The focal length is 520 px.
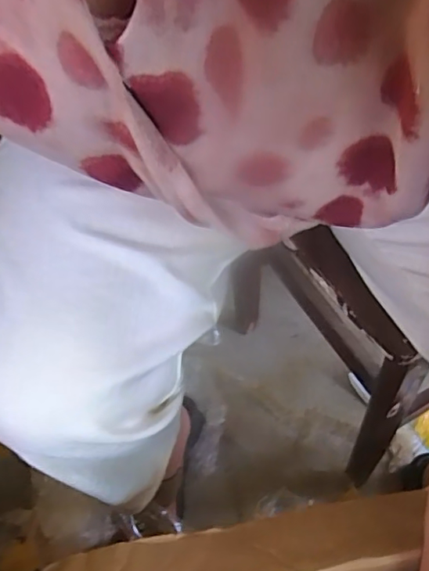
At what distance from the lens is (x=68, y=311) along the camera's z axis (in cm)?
34.2

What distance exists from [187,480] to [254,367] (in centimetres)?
21.9

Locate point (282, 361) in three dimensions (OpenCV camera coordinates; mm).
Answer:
(115, 132, 864)

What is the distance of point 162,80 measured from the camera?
20.1 cm

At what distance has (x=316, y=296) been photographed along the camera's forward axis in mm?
606

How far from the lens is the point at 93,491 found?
47.9 cm

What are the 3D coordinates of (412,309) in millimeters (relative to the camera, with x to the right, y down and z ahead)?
(146, 18, 374)

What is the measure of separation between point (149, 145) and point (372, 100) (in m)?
0.082

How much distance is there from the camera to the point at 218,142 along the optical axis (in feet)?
0.729

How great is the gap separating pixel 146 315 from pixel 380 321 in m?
0.177

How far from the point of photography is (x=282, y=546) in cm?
40.3

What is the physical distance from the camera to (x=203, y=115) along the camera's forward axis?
21.8 cm

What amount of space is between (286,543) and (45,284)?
0.272 m

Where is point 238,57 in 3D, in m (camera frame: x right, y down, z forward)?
(0.010, -0.069, 0.192)

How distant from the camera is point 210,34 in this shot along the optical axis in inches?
7.85

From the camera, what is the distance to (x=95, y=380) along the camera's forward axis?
0.339 meters

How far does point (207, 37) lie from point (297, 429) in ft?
2.206

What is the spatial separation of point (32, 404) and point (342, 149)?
232 mm
